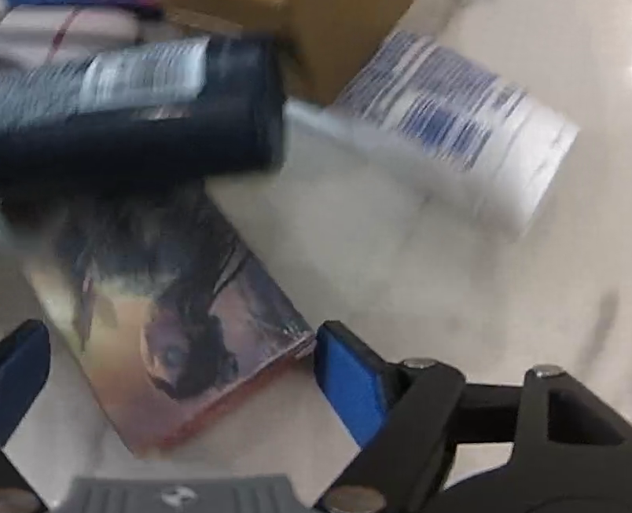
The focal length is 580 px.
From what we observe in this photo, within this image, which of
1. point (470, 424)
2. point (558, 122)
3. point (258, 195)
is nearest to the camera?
point (470, 424)

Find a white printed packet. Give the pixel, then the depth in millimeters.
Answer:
(461, 121), 160 millimeters

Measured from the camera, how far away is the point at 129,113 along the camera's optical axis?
12.8cm

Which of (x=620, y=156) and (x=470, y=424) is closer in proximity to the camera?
(x=470, y=424)

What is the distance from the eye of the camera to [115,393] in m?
0.127

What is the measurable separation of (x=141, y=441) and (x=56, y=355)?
6.0 centimetres

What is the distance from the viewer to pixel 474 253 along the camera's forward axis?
17.7 cm

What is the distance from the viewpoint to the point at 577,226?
179 millimetres

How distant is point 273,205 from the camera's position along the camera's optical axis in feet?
0.595

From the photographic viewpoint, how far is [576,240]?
0.584 feet

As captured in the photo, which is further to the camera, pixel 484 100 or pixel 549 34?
pixel 549 34

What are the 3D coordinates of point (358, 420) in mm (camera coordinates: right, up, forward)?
(9, -31, 111)

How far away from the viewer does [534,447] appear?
73 mm

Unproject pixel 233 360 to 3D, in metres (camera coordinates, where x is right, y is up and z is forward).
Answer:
(-0.018, -0.023, 0.130)

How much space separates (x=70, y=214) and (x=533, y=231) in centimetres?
14.0

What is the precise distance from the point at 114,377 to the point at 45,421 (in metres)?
0.053

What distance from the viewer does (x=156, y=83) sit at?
12.9cm

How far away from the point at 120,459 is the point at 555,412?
0.404ft
